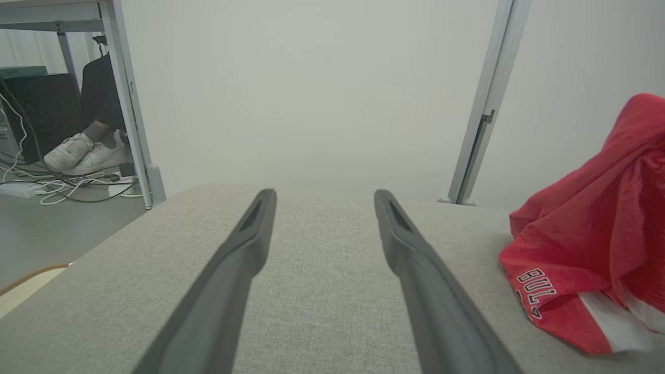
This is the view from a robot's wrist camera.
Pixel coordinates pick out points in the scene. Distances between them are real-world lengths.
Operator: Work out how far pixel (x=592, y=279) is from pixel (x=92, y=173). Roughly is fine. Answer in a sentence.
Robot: The real-world distance between pixel (x=592, y=279) and pixel (x=92, y=173) is approximately 70 inches.
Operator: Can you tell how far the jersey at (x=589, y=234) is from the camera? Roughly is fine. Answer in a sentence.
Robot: The camera sees the jersey at (x=589, y=234) at a depth of 9 inches.
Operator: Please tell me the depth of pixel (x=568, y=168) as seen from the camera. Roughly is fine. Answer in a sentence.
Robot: The z-distance from the camera to pixel (x=568, y=168) is 26 inches.
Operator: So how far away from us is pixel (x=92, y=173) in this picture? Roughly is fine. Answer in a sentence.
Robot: Pixel (x=92, y=173) is at a depth of 49 inches.
